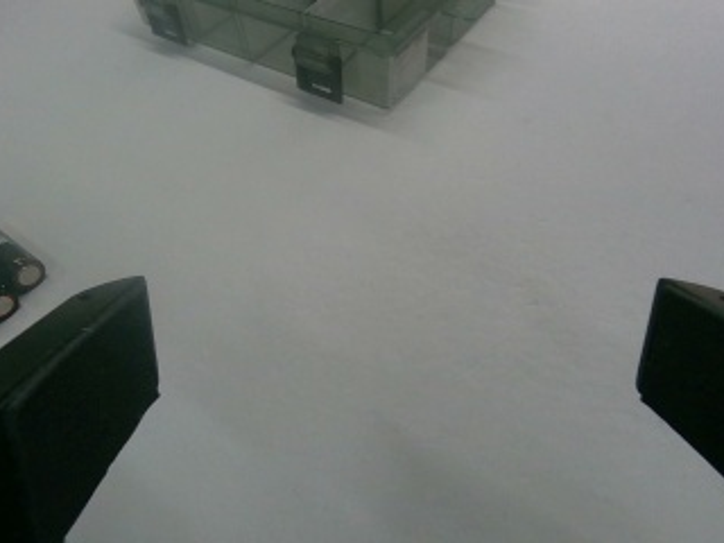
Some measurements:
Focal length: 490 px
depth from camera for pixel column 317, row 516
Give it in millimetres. Approximately 147 millimetres.
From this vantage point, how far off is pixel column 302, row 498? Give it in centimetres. The depth is 15.0 centimetres.
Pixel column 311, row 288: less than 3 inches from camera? No
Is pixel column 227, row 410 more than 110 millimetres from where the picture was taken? Yes
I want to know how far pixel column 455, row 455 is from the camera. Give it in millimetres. Roughly 156 millimetres.
